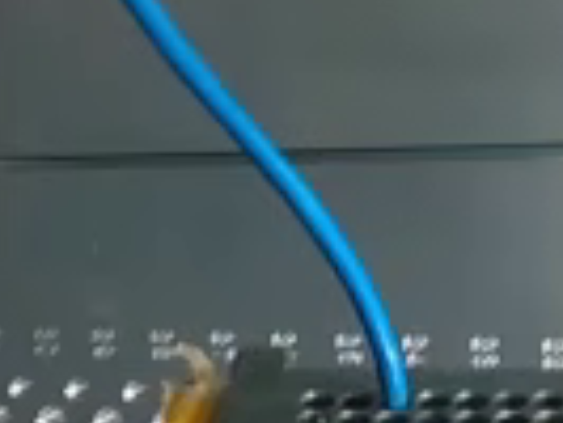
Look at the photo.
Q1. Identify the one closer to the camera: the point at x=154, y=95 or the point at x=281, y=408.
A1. the point at x=281, y=408

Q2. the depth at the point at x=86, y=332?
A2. approx. 39.4 cm

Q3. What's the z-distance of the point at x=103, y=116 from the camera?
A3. approx. 38.4 cm

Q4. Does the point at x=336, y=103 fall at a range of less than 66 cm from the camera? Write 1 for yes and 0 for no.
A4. 1

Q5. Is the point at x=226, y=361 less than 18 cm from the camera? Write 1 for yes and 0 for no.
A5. 0

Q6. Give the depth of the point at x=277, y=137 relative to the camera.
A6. approx. 36.2 cm

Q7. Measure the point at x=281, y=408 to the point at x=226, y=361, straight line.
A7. approx. 25.6 cm

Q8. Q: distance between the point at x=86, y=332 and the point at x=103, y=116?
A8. approx. 6.6 cm

